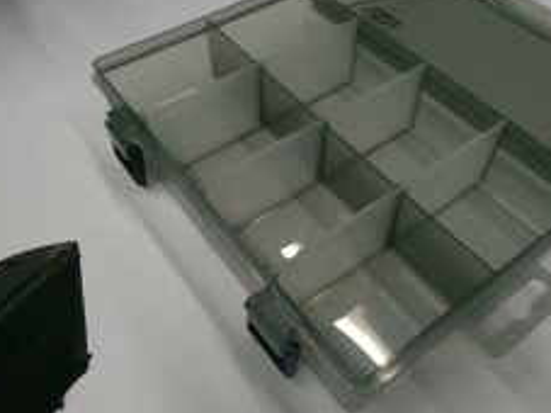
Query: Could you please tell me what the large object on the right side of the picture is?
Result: A plastic compartment box
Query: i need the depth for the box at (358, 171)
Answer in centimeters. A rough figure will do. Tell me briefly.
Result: Estimated at 23 cm.
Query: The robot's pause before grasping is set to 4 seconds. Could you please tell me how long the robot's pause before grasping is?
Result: 4 seconds
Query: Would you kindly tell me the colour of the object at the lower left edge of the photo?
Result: Black
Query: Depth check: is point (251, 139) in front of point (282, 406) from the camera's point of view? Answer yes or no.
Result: No
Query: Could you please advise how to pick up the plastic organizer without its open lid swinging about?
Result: Close the lid and fasten the latches first, then lift it by its sides.
